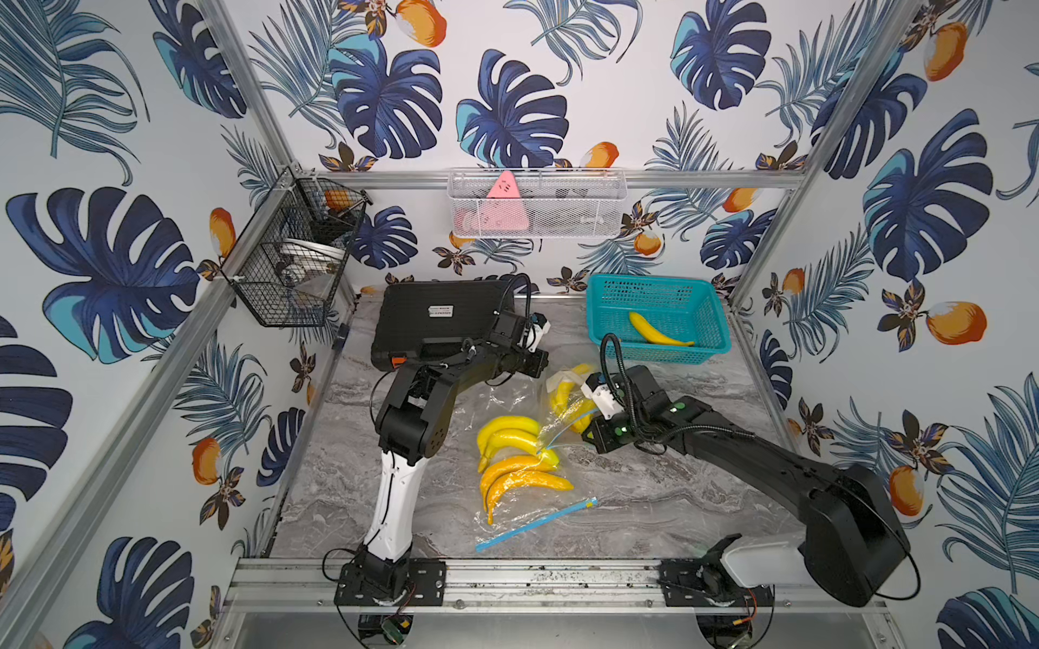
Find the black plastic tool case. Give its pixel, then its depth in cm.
(435, 318), 109.2 cm
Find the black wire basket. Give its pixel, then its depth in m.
(285, 268), 0.851 m
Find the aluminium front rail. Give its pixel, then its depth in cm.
(473, 584), 77.1 cm
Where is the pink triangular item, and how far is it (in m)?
(503, 205), 0.939 m
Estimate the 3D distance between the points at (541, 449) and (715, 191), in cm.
75.6
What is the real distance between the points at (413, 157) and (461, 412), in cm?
60.1
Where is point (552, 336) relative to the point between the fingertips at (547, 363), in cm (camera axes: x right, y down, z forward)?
2.1, -7.0, 11.6
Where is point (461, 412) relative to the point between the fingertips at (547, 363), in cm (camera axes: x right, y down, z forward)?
-20.7, 11.2, -8.8
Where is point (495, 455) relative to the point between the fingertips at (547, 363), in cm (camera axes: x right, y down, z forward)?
-12.5, 20.4, -11.8
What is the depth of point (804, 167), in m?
0.933
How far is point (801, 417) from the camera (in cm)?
98.2
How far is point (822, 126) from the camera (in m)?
0.873
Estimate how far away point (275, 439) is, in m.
0.910
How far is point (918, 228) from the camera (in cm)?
68.4
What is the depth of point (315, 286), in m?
0.833
